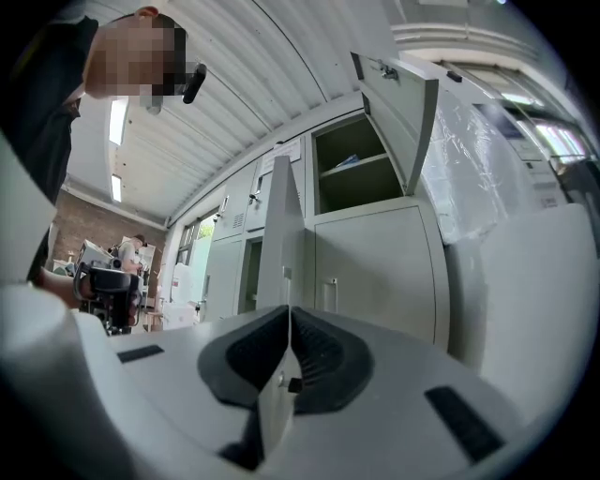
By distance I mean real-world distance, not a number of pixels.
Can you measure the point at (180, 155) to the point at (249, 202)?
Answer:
214.9 cm or so.
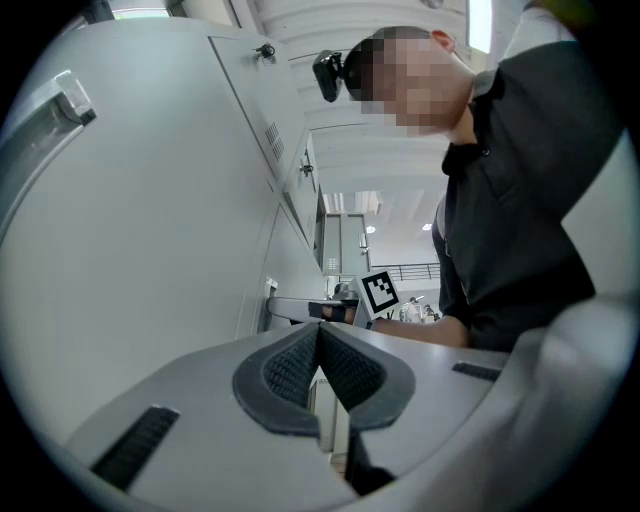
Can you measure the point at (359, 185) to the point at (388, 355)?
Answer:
184.8 cm or so.
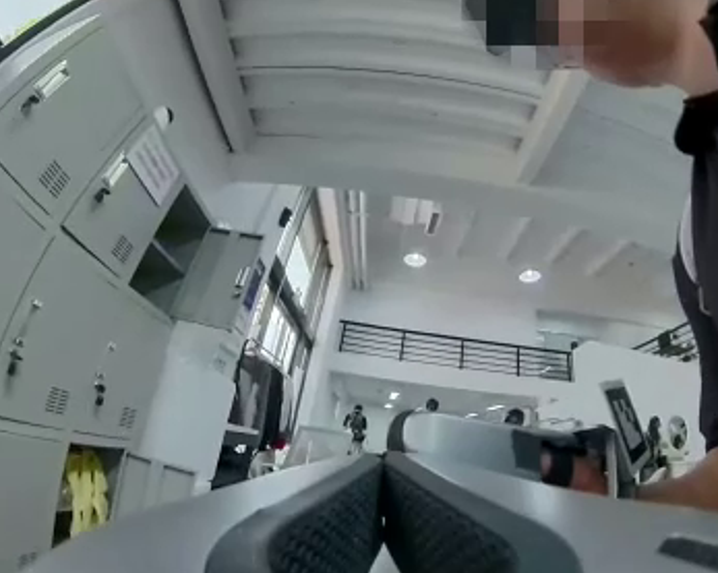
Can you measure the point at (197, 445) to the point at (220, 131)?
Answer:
182.3 cm or so.
